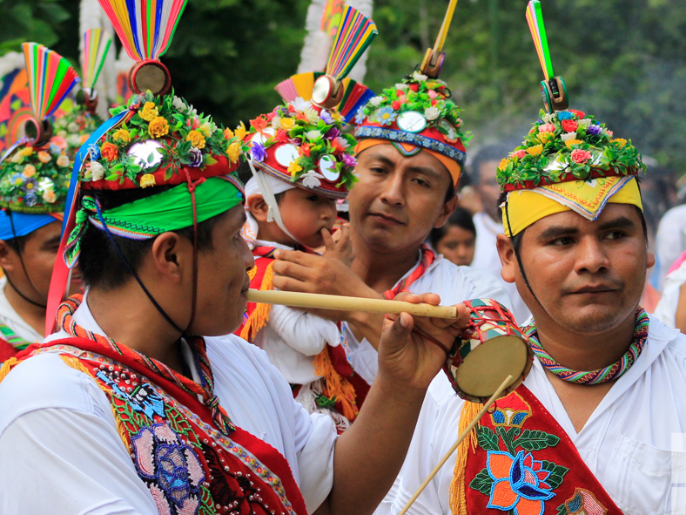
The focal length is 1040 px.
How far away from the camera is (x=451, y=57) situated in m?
15.5

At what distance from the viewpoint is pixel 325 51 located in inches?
181

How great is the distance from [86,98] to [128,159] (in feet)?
7.98

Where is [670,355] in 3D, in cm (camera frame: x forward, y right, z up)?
(271, 87, -26)

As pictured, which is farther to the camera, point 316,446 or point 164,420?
point 316,446

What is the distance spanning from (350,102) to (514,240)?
4.61 feet

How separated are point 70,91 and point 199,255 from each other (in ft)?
8.39

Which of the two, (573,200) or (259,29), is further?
(259,29)

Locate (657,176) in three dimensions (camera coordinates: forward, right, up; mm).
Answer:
(10473, 3223, 831)

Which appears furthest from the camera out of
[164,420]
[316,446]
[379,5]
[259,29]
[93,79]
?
[379,5]

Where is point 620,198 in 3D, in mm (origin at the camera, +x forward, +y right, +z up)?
(2756, 746, 160)

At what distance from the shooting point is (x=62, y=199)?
3989 mm

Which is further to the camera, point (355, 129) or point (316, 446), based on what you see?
point (355, 129)

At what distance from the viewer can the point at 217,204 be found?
86.4 inches

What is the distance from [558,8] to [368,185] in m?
11.0

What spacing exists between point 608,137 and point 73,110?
2.43 m

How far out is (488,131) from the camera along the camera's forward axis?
14150mm

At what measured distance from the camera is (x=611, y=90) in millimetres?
13344

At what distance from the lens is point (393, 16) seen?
10953mm

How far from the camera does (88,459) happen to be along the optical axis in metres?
1.90

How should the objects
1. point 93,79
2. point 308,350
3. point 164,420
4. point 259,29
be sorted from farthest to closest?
point 259,29 → point 93,79 → point 308,350 → point 164,420

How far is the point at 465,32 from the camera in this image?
51.1 ft

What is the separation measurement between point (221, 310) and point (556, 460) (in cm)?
97
